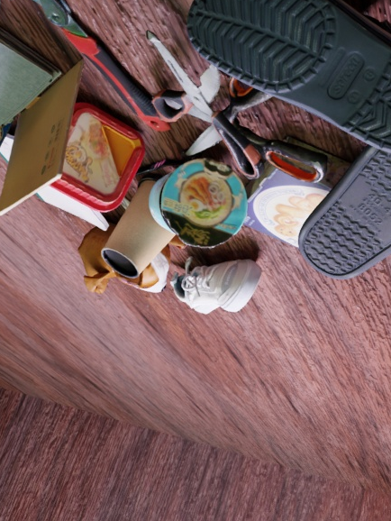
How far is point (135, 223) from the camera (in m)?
1.097
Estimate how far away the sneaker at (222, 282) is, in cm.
132.2
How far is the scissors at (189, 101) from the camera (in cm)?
86.5
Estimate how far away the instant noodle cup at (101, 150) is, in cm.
106.5
